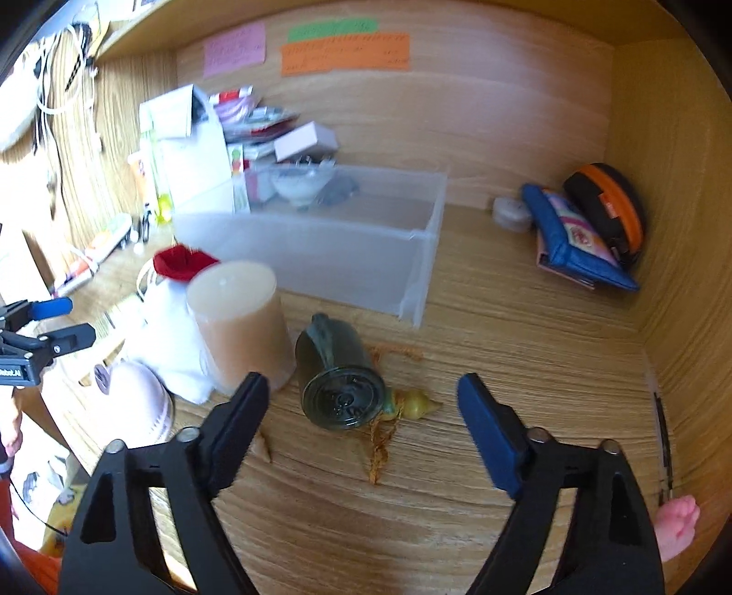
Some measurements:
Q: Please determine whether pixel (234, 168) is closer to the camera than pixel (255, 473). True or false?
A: False
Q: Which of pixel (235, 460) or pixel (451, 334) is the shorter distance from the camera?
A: Should be pixel (235, 460).
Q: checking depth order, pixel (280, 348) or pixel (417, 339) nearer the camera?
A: The nearer one is pixel (280, 348).
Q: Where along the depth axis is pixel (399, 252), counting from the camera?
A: Roughly 0.178 metres from the viewpoint.
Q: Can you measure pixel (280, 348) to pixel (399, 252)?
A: My estimate is 0.094 metres.
